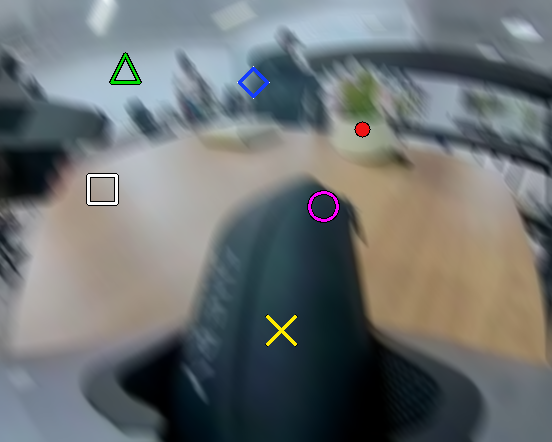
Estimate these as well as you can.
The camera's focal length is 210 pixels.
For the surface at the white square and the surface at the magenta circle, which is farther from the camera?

Measured from the camera, the farther of the surface at the white square and the surface at the magenta circle is the surface at the white square.

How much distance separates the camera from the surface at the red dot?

From where the picture was taken, the surface at the red dot is about 0.37 m away.

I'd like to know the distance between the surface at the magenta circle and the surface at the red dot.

The surface at the magenta circle and the surface at the red dot sit about 0.35 m from each other.

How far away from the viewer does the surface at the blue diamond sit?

Seen from the camera, the surface at the blue diamond lies at a depth of 1.39 m.

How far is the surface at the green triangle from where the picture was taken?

In this image, the depth of the surface at the green triangle is roughly 3.83 m.

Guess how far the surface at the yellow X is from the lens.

The picture puts the surface at the yellow X at a depth of 0.07 m.

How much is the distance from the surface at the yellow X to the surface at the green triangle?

The surface at the green triangle lies at a distance from the surface at the yellow X of about 6.52 m.

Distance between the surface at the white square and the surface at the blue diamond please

The straight-line distance between the surface at the white square and the surface at the blue diamond is 1.39 m.

